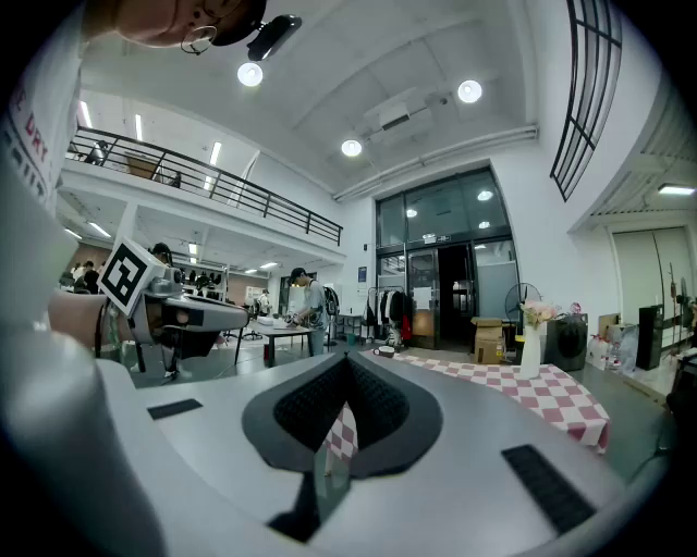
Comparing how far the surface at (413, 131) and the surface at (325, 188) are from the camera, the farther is the surface at (325, 188).
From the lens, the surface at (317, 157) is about 15.0 ft away.
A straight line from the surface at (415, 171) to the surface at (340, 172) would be 8.5 ft long.
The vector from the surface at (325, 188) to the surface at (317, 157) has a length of 3.5 ft.
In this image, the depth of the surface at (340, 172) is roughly 17.3 ft.
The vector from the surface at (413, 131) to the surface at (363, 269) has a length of 13.0 ft.
